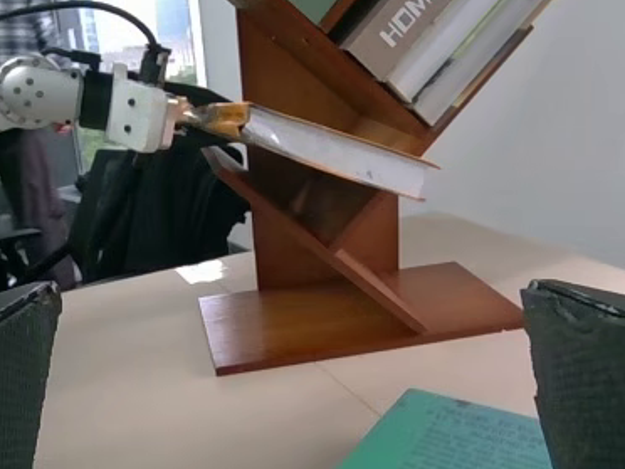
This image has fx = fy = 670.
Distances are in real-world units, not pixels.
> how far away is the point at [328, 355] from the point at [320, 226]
roughly 10.5 cm
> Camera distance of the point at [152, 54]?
It's about 46.4 cm away.
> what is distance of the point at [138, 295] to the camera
It's roughly 69.4 cm from the lens.
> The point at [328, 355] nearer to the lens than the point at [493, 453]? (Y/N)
N
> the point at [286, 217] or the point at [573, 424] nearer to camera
The point at [573, 424] is closer to the camera.
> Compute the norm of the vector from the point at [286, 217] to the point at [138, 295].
Approximately 24.5 cm.
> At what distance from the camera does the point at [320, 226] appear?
That's 54.8 cm.
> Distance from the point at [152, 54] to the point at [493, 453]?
Roughly 34.0 cm.
